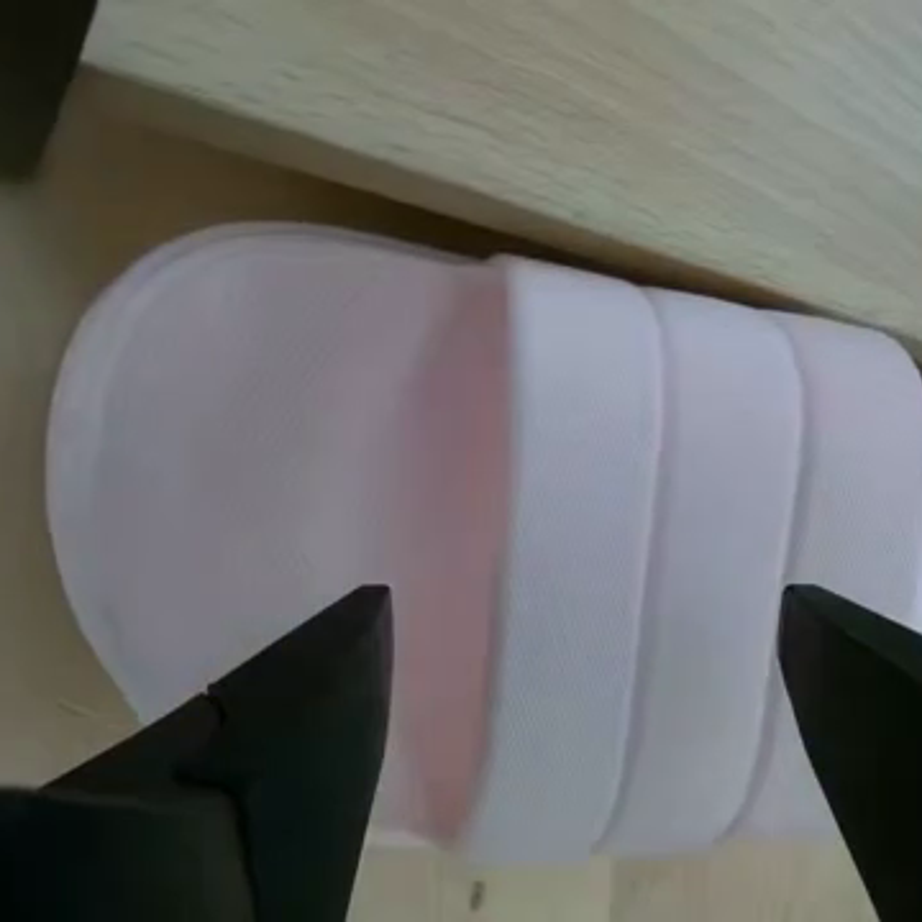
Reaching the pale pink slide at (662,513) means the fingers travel 11 millimeters to the right, 8 millimeters up and 14 millimeters forward.
